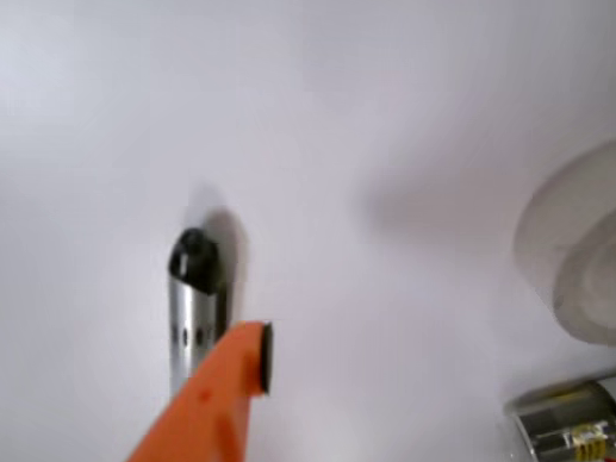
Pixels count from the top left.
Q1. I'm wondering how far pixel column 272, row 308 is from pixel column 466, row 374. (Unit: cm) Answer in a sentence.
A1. distance from pixel column 466, row 374 to pixel column 272, row 308 is roughly 6.6 cm

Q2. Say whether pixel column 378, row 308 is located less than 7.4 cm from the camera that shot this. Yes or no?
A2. no

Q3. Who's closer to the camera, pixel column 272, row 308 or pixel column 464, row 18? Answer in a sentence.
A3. In the comparison between pixel column 272, row 308 and pixel column 464, row 18, the closer to the camera is pixel column 464, row 18.

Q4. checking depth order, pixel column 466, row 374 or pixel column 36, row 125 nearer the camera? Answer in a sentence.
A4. Of pixel column 466, row 374 and pixel column 36, row 125, the one in front from the camera's view is pixel column 36, row 125.

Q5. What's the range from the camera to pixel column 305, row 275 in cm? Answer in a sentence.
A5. Pixel column 305, row 275 is at a depth of 10.3 cm.

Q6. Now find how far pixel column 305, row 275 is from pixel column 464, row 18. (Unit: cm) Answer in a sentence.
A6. The actual distance between pixel column 464, row 18 and pixel column 305, row 275 is close to 6.5 cm.

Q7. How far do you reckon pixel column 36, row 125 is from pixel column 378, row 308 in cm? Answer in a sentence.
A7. Between pixel column 36, row 125 and pixel column 378, row 308, the distance is 8.8 cm.

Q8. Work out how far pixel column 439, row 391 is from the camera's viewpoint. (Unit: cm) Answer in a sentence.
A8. The distance between the lens and pixel column 439, row 391 is 13.0 cm.

